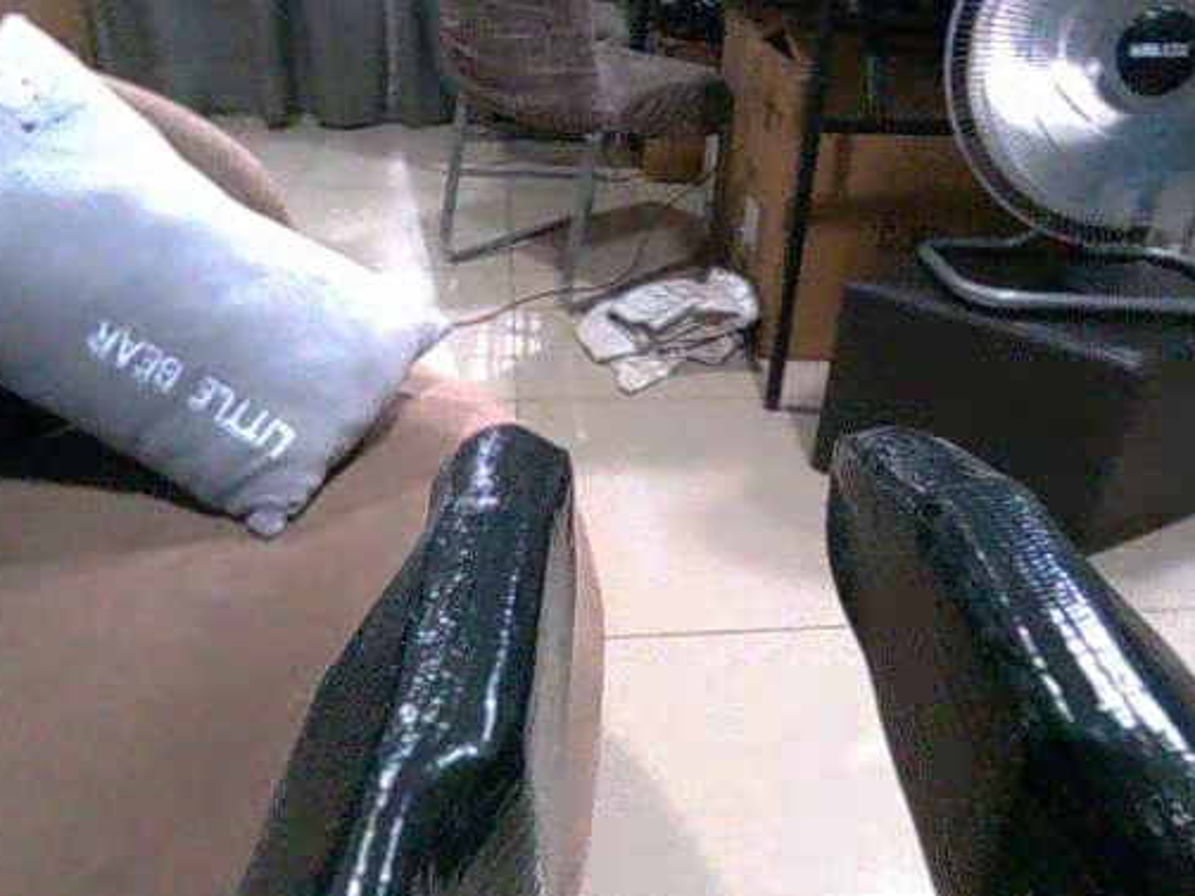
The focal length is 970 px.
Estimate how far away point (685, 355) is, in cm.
168.8
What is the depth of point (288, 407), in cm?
66.2
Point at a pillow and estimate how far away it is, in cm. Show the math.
Position in the image: (51, 255)
Edges: (31, 399), (193, 170)
Size in pixels = √((193 − 31)² + (399 − 170)²) = 281 px
Real size ≈ 20.1 cm
Distance = focal length × real size / size in pixels = 970 × 20.1 / 281 = 69.4 cm
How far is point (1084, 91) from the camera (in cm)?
118.0
